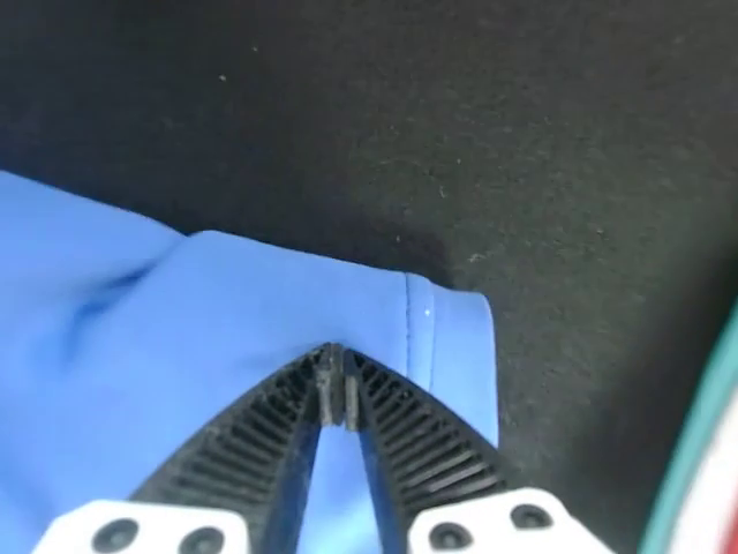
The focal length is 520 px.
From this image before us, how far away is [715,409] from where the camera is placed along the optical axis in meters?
0.17

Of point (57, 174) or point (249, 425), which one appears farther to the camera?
point (57, 174)

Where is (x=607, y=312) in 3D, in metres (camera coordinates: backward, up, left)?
(-0.174, -0.015, -0.080)

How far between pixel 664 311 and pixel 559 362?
40 mm

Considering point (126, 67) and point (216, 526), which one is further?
point (126, 67)

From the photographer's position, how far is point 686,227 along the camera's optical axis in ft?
0.57

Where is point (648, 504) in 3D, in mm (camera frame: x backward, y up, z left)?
(-177, -80, -96)

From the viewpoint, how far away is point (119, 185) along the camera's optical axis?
15.8 cm

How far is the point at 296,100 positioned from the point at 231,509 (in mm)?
120

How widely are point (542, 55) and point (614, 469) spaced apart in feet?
0.45

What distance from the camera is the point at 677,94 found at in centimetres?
17.3

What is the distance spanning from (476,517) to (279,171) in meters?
0.12

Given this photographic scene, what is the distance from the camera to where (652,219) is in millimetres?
174

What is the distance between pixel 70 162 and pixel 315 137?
0.07 meters

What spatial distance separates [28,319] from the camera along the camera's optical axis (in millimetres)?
139

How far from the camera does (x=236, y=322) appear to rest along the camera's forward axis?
143 mm

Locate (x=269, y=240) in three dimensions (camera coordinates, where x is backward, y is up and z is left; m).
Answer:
(-0.163, 0.008, 0.030)

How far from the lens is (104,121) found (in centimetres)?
15.7

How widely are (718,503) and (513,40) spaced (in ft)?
0.53

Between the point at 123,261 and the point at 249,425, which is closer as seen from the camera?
the point at 249,425

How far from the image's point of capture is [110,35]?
157 mm
